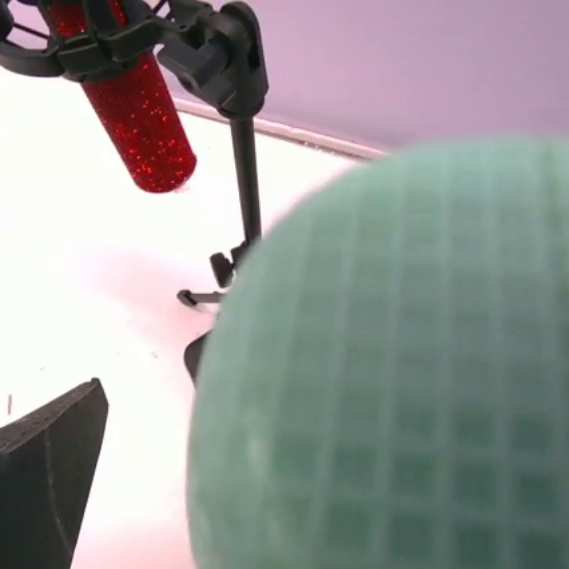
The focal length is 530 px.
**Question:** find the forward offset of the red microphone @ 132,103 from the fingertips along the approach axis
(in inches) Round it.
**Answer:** 6

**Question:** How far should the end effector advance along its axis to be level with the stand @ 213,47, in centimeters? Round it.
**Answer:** 11

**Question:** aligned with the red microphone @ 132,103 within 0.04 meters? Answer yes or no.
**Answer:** No.

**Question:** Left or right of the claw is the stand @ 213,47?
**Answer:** left

